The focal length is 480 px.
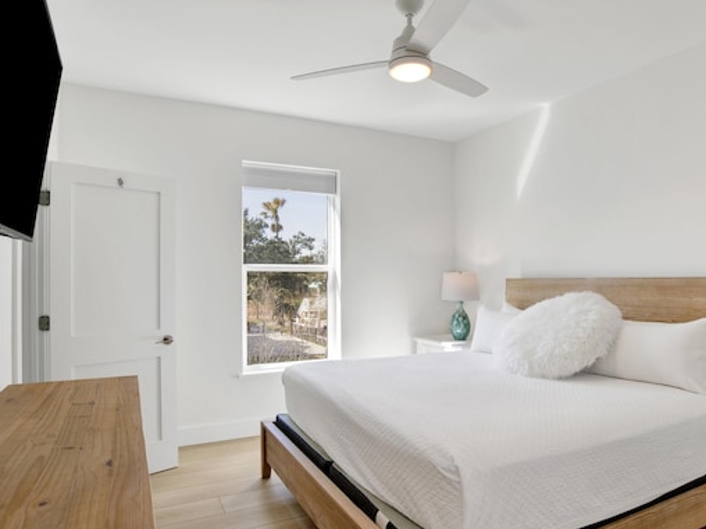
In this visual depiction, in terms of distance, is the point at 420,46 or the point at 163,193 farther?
the point at 163,193

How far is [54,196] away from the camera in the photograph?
295cm

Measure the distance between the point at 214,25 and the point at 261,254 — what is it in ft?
6.06

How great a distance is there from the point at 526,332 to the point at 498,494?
1.42 m

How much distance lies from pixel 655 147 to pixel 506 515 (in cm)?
249

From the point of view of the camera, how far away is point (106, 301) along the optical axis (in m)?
3.09

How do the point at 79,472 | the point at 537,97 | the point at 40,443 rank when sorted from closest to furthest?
the point at 79,472 → the point at 40,443 → the point at 537,97

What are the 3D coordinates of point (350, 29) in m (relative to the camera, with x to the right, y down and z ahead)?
(-0.01, -1.24, 2.58)

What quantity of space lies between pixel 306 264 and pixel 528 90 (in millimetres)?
2189

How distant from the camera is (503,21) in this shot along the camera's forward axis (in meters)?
2.47

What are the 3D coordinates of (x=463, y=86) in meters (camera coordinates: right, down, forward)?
(0.59, -0.95, 2.57)

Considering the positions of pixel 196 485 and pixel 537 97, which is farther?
pixel 537 97

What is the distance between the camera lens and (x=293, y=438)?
261cm

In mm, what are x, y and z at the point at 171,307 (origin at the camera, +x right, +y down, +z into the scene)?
(-1207, 290, 3316)

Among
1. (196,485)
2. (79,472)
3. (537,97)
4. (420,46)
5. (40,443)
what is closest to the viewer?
(79,472)

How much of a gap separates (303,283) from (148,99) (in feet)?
5.90

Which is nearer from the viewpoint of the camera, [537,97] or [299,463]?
[299,463]

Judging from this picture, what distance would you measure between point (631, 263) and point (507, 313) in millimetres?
878

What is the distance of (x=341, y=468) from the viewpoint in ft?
6.79

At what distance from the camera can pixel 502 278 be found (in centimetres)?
408

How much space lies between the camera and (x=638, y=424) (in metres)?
1.77

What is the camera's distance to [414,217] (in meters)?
4.55

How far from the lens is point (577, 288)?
322 cm
